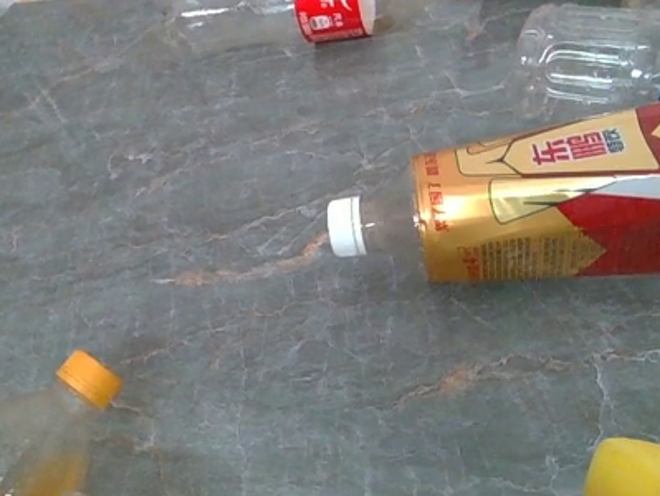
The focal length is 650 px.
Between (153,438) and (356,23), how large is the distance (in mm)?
305

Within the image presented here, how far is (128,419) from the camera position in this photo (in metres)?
0.337

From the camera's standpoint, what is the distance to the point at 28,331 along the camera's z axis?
15.30 inches

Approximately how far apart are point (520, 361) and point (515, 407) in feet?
0.075

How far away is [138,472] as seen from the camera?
319 millimetres

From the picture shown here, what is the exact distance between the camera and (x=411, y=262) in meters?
0.356

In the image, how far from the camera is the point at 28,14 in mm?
649

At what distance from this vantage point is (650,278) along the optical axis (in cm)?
32.1

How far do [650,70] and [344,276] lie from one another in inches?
7.16

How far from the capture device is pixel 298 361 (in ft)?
1.102

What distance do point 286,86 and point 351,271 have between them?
0.176 m

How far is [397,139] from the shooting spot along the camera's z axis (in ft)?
1.351

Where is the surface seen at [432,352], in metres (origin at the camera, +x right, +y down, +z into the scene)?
(0.049, 0.051, 0.323)

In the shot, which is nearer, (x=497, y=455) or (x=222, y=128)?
(x=497, y=455)

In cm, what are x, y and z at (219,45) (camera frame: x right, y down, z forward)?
(-8.8, -16.1, 50.1)

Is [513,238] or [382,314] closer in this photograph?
[513,238]

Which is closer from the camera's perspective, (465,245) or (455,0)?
(465,245)

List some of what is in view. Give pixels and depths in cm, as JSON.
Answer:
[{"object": "gold-and-red bottle", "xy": [569, 207], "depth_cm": 28.5}, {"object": "orange-capped bottle", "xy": [5, 486], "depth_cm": 27.4}]
